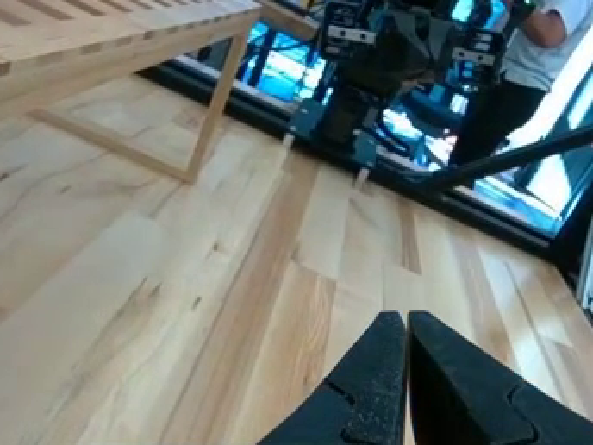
### How much greater is the camera distance to pixel (297, 275) than to pixel (162, 57)? Use metres.
The front-to-back separation from pixel (162, 57) back to pixel (297, 275) is 0.182 m.

### Estimate depth: pixel (76, 180). Use metres.
Pixel (76, 180) has a depth from the camera of 0.480 m.

### depth check: pixel (78, 195) vs pixel (468, 306), which is farther
Comparing how far pixel (78, 195) and pixel (468, 306) are from the camera, the farther is pixel (468, 306).

### Please tell me the depth of pixel (150, 137) as seen from the camera. Use metres.
By my estimate, pixel (150, 137) is 0.610 m from the camera.

